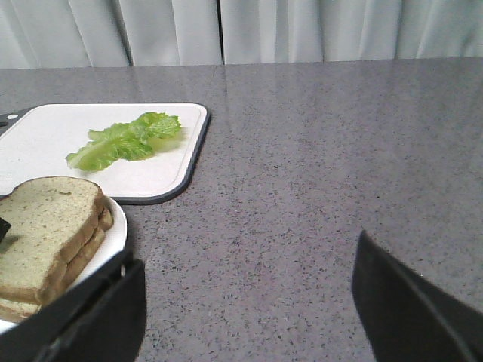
the lettuce at x=128, y=141 offset from fingertips along pointing direction - 15.0 in
the bread at x=54, y=237 left/right of gripper - Left
fingertips to the plate at x=113, y=244 - 11.0 in
the lettuce at x=128, y=141 left/right from fingers - 6.0 in to the left
